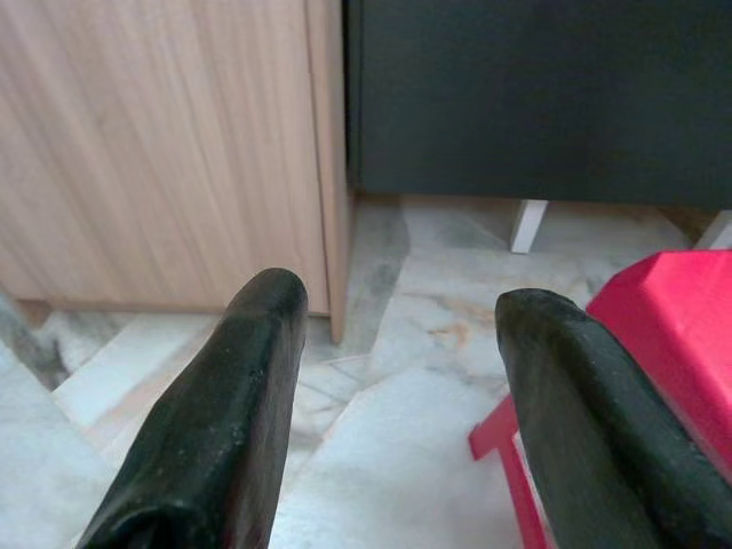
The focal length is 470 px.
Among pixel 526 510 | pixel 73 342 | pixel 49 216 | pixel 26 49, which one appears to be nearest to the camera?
pixel 26 49

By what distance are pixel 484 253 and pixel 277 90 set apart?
656mm

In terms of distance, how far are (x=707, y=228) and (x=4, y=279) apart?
52.97 inches

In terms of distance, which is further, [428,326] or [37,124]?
[428,326]

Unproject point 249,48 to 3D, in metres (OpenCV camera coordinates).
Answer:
(-0.118, -0.223, 0.456)

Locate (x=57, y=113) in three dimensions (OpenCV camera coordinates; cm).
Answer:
(-35.1, -18.2, 52.1)

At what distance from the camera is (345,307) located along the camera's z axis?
0.891 m

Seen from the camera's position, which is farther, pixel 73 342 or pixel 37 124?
pixel 73 342

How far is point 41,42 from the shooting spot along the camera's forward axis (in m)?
0.462

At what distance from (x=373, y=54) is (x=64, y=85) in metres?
0.365

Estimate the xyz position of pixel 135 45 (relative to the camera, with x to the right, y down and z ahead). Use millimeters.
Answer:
(-232, -229, 459)

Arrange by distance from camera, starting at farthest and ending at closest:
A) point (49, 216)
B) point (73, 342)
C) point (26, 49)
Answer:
point (73, 342)
point (49, 216)
point (26, 49)

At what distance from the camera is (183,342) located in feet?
2.747

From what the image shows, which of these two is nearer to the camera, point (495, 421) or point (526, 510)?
point (526, 510)

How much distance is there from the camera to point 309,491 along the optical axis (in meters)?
0.674

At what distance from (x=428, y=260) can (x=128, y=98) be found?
2.138 feet

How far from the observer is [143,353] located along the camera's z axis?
819mm

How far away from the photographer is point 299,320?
100 mm

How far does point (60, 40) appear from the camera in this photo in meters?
0.459

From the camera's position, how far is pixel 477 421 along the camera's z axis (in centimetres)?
75.4

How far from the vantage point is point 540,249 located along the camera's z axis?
3.393 feet

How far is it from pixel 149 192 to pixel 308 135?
23.5 cm

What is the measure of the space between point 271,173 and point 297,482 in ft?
1.458
